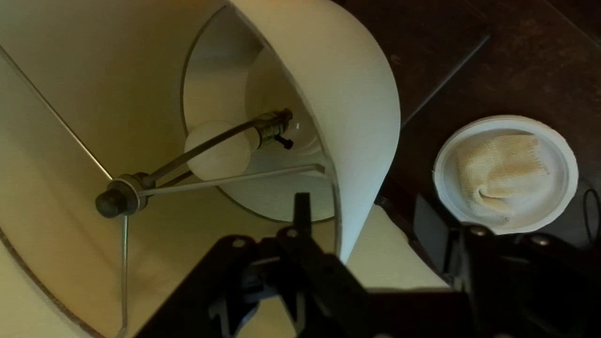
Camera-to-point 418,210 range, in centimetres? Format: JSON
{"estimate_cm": 16.3}
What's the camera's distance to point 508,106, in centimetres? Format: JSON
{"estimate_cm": 68.4}
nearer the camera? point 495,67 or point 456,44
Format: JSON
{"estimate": "point 456,44"}
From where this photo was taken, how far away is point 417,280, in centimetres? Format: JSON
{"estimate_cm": 66.4}
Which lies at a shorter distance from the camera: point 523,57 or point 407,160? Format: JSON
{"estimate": "point 523,57"}
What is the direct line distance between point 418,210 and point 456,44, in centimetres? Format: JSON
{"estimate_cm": 51.8}
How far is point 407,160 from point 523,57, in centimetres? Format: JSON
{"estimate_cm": 29.7}
